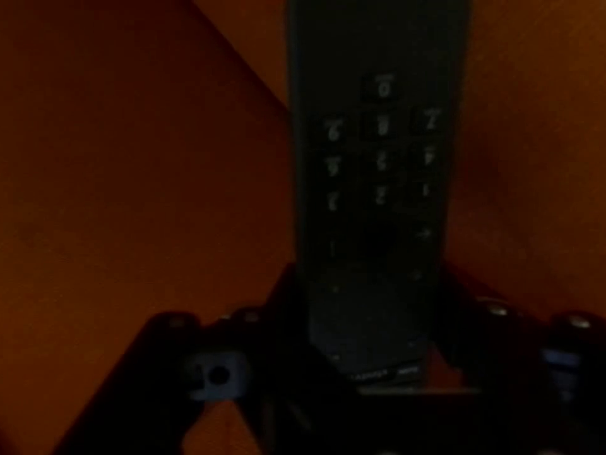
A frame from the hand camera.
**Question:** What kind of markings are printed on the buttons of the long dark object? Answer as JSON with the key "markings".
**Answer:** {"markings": "numbers"}

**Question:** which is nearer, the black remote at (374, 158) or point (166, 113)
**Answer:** the black remote at (374, 158)

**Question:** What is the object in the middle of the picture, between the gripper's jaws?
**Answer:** A remote control

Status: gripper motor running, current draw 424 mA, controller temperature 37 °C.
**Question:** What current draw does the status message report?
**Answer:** 424 mA

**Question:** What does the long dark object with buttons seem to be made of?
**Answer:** Plastic

